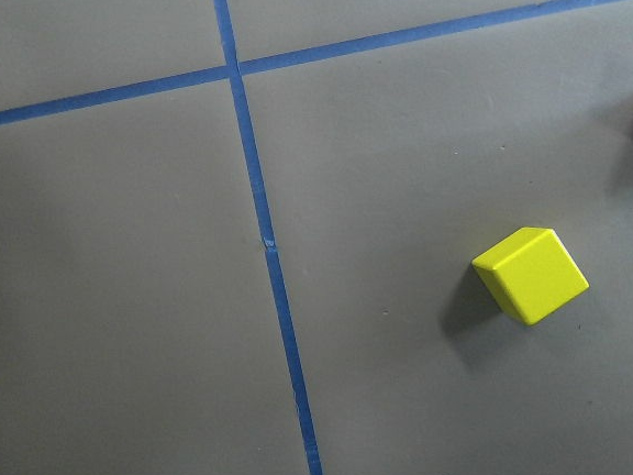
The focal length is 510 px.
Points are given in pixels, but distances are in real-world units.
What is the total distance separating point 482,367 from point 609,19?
28.1cm

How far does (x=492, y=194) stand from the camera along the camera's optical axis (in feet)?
1.272

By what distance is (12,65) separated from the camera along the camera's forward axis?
1.255 ft

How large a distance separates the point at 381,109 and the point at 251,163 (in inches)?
4.20

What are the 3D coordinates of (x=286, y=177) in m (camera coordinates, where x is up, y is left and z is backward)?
(0.045, 0.023, -0.387)

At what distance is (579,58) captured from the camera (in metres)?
0.383

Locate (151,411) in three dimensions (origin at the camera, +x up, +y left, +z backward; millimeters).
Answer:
(-134, 127, -394)

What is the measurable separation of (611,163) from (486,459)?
0.247 metres

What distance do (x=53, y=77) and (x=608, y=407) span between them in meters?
0.493

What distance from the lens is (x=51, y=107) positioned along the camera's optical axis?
15.11 inches

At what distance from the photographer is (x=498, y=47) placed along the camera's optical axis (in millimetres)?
383

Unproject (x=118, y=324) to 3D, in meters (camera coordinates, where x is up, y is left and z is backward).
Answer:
(-0.067, 0.151, -0.391)

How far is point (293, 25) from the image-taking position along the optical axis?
38.2cm

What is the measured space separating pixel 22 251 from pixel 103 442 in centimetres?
15.9

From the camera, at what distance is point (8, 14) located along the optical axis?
38.1 centimetres

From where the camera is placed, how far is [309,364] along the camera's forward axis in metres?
0.393

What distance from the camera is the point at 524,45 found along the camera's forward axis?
15.07 inches

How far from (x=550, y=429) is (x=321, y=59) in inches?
13.15
